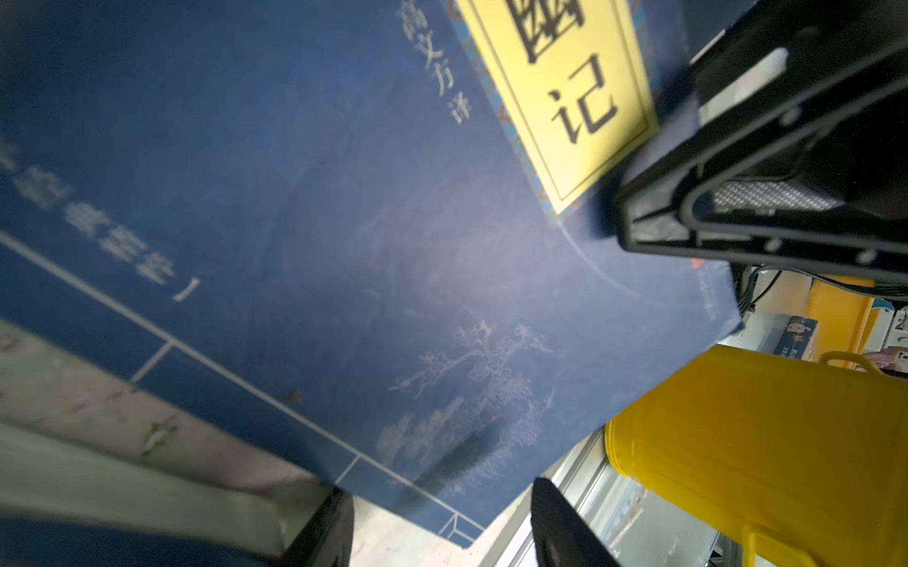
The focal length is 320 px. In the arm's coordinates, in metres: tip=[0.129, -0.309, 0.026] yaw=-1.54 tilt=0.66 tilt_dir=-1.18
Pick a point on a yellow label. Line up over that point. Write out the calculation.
Yellow label: at (566, 114)
Going straight down, the gripper lands at: (427, 482)
Error right in the picture ≈ 0.021 m
Error up in the picture ≈ 0.094 m
Picture right, in the arm's axes = (cos(yaw), sin(yaw)) = (cos(-1.54), sin(-1.54)) = (0.031, -1.000)
Picture up, in the arm's axes = (-sin(yaw), cos(yaw)) = (1.000, 0.031)
Move = error right × picture right + error up × picture up = 0.021 × (0.031, -1.000) + 0.094 × (1.000, 0.031) = (0.095, -0.018) m
New position = tip + move = (0.129, -0.309) + (0.095, -0.018) = (0.224, -0.327) m
Distance to move = √(0.095² + (-0.018)²) = 0.097 m
Lined up to begin with (within 0.02 m)? 0.097 ≥ 0.02, so no
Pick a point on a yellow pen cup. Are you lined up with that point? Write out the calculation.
Yellow pen cup: at (762, 442)
Going straight down, the gripper lands at: (427, 482)
Error right in the picture ≈ 0.130 m
Error up in the picture ≈ -0.010 m, after correcting for the viewing angle (in raw pixels, the point is above the landing spot)
Picture right, in the arm's axes = (cos(yaw), sin(yaw)) = (cos(-1.54), sin(-1.54)) = (0.031, -1.000)
Picture up, in the arm's axes = (-sin(yaw), cos(yaw)) = (1.000, 0.031)
Move = error right × picture right + error up × picture up = 0.130 × (0.031, -1.000) + (-0.010) × (1.000, 0.031) = (-0.006, -0.130) m
New position = tip + move = (0.129, -0.309) + (-0.006, -0.130) = (0.123, -0.439) m
Distance to move = √((-0.006)² + (-0.130)²) = 0.130 m
Lined up (within 0.02 m)? 0.130 ≥ 0.02, so no
